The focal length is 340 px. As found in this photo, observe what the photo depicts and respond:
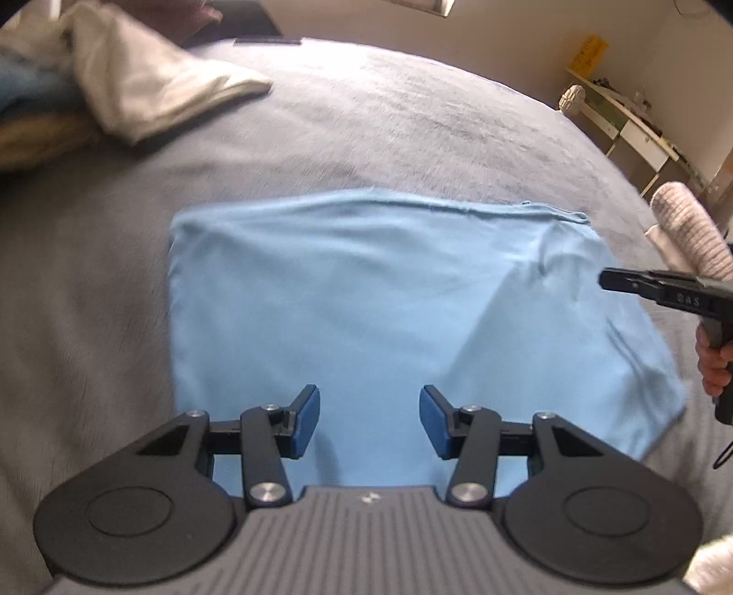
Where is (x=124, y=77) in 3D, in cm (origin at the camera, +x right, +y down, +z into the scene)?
(-24.6, -23.7, 21.7)

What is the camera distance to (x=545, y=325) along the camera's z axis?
24.9 centimetres

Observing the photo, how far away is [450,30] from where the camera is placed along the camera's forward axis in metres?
1.12

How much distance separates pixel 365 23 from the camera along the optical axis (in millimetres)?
1082

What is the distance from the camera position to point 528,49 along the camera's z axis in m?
1.17

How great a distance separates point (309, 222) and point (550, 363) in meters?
0.21

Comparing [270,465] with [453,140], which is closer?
[270,465]

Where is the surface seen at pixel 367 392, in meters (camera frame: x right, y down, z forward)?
(0.000, 0.045, 0.185)

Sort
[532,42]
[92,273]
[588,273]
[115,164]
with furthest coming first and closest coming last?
[532,42], [588,273], [115,164], [92,273]

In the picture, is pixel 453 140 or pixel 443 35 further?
pixel 443 35

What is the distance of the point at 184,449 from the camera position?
0.07m

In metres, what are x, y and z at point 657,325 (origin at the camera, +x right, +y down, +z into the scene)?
(0.371, 0.018, 0.319)

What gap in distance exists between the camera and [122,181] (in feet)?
0.75

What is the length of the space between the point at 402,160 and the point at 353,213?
0.13 metres

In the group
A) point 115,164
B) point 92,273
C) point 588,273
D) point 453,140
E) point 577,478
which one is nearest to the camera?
point 577,478

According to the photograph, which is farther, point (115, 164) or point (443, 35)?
point (443, 35)

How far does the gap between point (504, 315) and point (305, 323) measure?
0.477 feet

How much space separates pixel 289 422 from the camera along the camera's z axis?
0.321ft

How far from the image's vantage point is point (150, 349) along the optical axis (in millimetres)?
166

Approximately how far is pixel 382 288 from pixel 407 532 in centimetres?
18.3

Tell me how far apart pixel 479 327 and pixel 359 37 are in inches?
59.24

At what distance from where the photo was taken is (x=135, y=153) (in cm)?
25.4

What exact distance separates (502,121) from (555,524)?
674 mm
